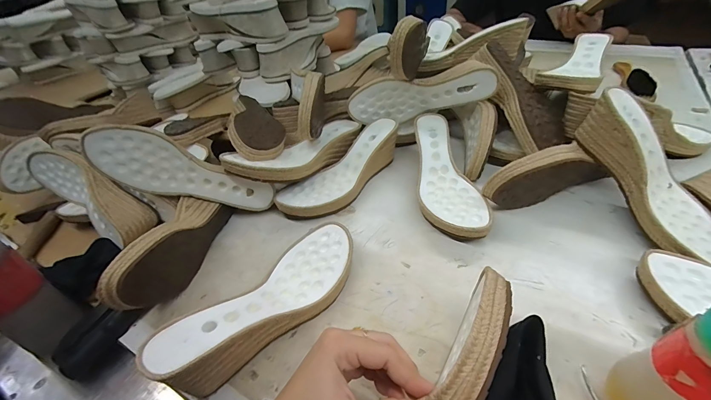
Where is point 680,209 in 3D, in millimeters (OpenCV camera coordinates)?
(380, 11, 371)

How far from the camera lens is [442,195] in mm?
446

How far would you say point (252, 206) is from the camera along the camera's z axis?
47.6cm

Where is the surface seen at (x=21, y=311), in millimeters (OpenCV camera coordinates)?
(-376, 126, 357)

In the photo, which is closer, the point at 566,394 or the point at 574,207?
the point at 566,394

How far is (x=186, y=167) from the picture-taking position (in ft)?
1.47

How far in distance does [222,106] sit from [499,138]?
0.83 meters

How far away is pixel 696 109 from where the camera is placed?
0.59m

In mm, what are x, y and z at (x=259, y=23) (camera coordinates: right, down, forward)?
(-180, -333, 596)

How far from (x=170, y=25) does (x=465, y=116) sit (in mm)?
972

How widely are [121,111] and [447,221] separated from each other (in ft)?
2.17

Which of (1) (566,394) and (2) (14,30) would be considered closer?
(1) (566,394)

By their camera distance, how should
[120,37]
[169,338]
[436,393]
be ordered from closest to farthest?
[436,393]
[169,338]
[120,37]

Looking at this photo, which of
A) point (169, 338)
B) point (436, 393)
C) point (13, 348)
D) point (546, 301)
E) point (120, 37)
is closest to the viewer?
point (436, 393)

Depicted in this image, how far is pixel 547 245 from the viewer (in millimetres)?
391

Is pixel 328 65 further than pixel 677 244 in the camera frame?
Yes

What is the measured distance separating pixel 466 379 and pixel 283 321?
17.5 centimetres

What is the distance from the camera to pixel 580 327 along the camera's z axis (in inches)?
12.17

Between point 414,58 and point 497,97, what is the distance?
0.477 feet

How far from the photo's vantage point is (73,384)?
33.7 centimetres

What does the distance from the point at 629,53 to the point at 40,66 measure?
1994 mm

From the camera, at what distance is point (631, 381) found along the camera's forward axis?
0.23m

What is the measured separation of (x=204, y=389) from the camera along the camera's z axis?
0.28 m
